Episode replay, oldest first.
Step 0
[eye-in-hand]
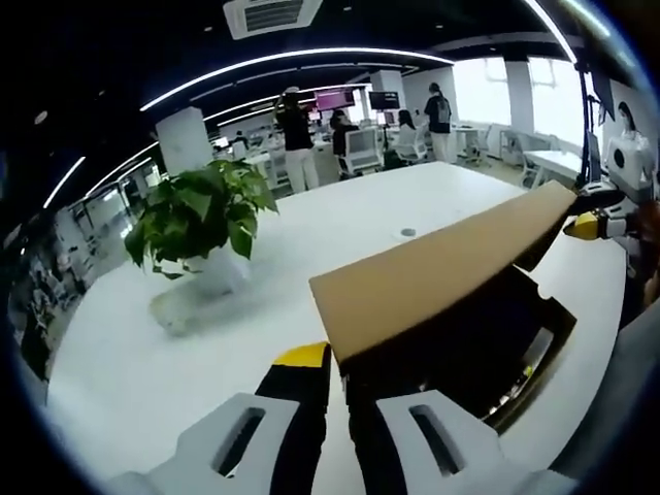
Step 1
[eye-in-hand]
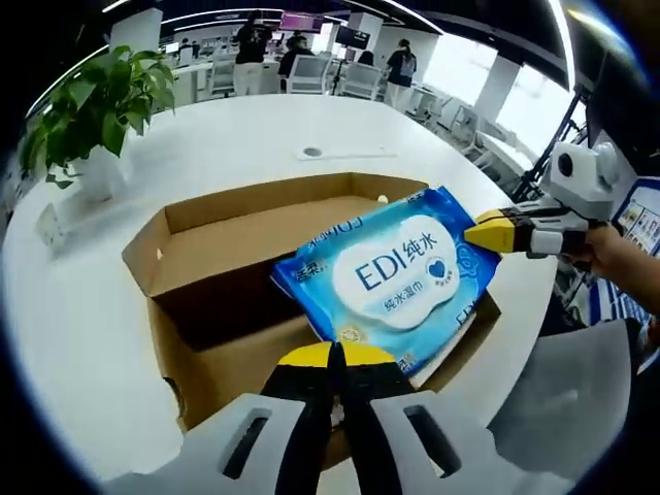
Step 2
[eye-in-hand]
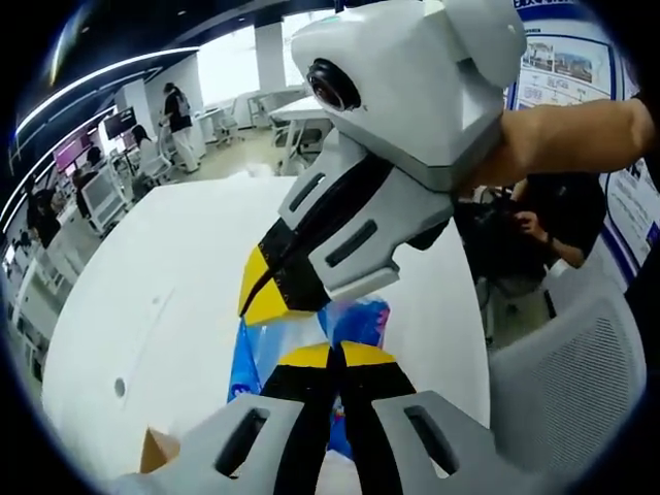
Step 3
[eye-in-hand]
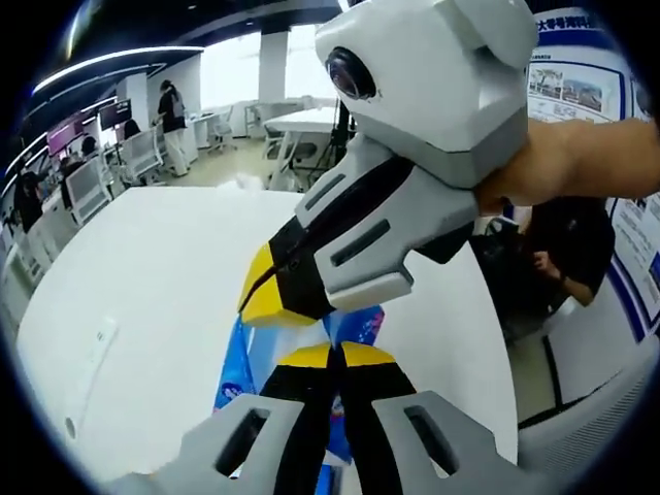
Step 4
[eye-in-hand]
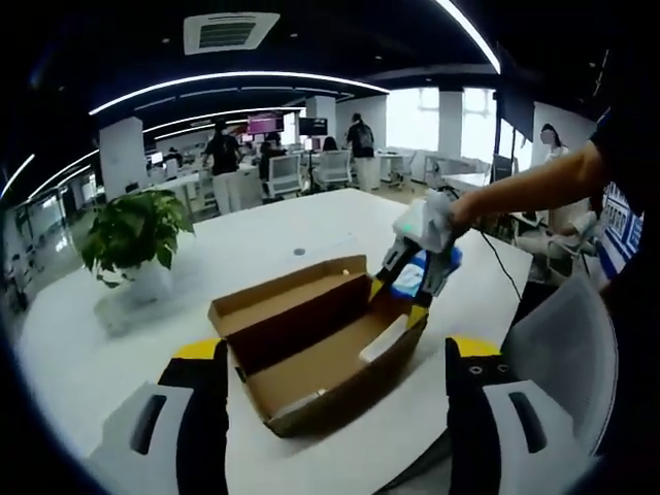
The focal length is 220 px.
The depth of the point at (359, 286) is 0.43 m.
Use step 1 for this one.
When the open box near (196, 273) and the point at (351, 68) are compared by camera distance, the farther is the point at (351, 68).
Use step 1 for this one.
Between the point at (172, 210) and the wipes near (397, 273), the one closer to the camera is the wipes near (397, 273).
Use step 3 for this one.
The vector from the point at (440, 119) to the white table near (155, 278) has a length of 0.41 m.
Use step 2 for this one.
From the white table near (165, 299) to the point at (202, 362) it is 0.17 m.
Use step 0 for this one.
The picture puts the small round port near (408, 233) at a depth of 0.56 m.
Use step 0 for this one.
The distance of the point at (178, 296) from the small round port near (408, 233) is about 0.66 m.
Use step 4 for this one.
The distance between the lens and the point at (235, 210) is 2.72 m.
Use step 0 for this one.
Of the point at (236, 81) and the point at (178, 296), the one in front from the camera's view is the point at (178, 296).
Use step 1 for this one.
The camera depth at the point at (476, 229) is 0.16 m.
